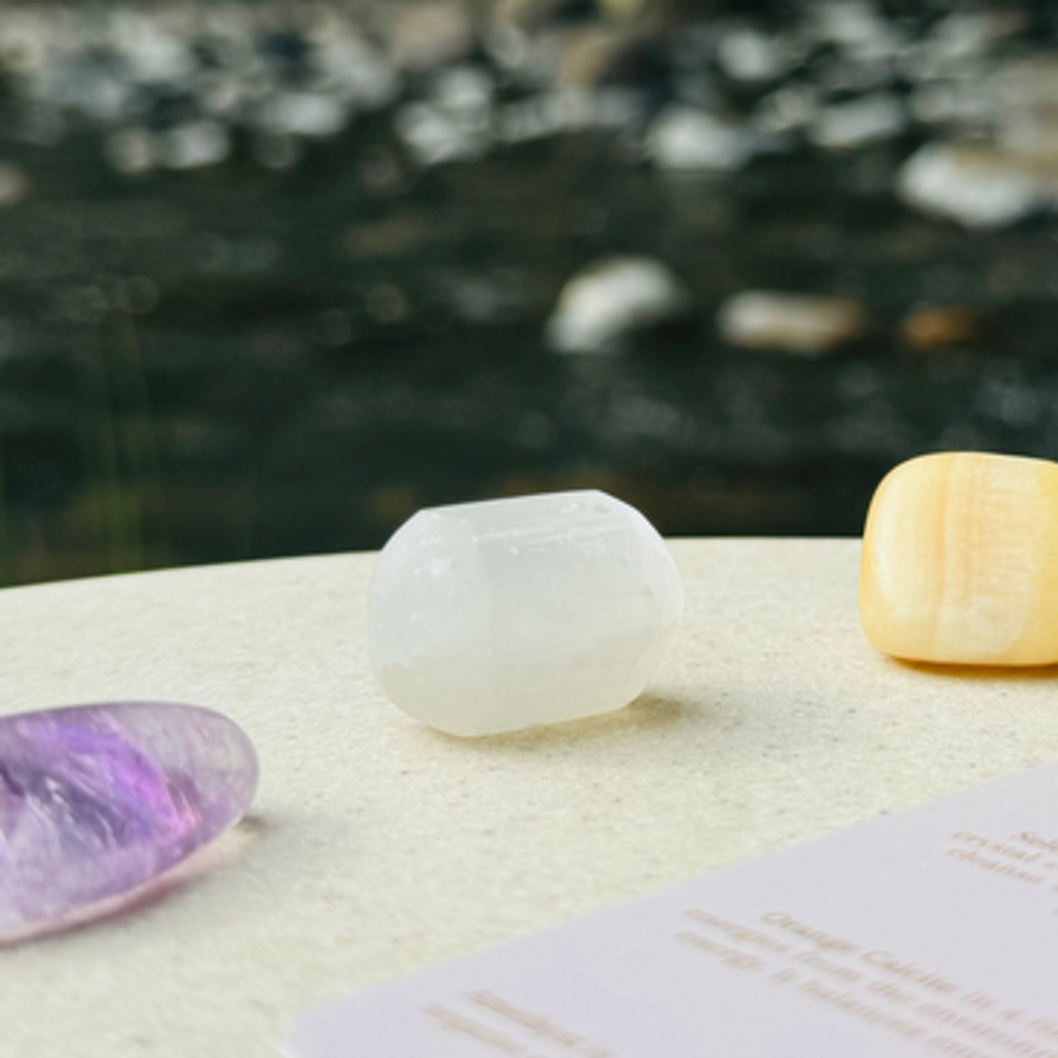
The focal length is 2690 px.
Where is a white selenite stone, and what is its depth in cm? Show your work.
Pixel: (523, 610)
Edge pixels: (372, 639), (682, 581)
Size in pixels = √((682 - 372)² + (639 - 581)²) = 315 px
Real size ≈ 2.5 cm
Depth = focal length · real size / size in pixels = 2690 · 2.5 / 315 = 21.3 cm
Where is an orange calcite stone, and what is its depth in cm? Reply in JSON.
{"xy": [989, 563], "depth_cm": 22.5}
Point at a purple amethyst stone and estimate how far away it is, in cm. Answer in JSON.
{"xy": [15, 818], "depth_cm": 18.2}
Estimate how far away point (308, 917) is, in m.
0.184
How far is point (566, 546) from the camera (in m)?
0.213
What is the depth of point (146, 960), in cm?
17.8
